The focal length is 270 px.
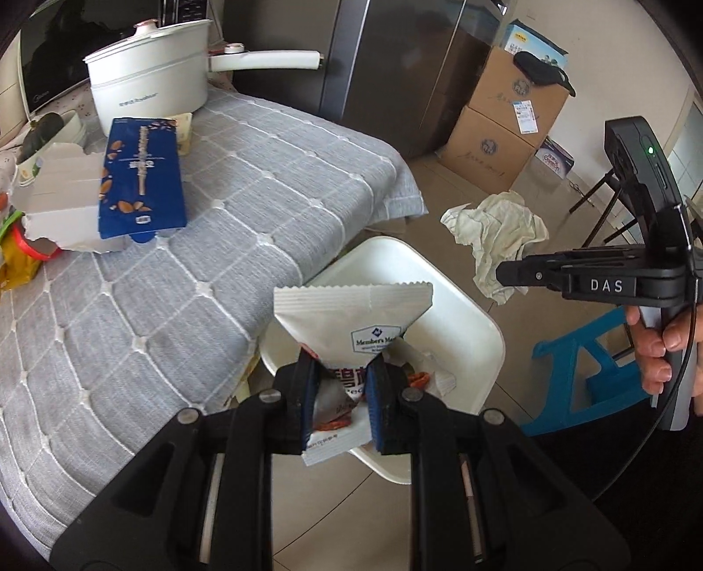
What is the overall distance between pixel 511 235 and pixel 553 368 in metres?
0.560

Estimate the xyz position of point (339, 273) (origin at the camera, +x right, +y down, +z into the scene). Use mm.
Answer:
(-1, -4, 294)

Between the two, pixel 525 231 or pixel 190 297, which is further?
pixel 190 297

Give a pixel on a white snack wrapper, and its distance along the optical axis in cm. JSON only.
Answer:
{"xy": [351, 320], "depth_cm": 9.4}

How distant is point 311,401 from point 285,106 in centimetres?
47.1

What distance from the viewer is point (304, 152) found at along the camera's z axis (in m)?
0.318

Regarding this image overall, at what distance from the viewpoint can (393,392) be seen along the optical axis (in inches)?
3.12

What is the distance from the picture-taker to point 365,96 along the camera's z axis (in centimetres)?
49.3

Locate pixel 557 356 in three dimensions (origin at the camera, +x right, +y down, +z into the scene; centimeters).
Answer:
(53.0, 19.4, 48.2)

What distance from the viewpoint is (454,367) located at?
34.2 centimetres

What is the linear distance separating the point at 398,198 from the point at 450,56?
65.1 cm

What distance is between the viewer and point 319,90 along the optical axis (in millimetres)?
491

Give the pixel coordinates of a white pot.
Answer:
(150,74)

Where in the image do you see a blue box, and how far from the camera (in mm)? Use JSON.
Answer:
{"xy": [140, 175], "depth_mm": 195}

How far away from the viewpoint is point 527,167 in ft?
4.603

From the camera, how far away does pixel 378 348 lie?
0.318 ft

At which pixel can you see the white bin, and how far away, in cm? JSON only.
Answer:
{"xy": [465, 316], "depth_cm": 30.9}

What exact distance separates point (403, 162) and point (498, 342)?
275 millimetres

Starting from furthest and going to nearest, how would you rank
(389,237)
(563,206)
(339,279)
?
(563,206) → (389,237) → (339,279)

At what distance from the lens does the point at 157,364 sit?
151 millimetres

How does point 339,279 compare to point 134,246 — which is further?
point 339,279

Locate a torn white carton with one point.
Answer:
(56, 206)
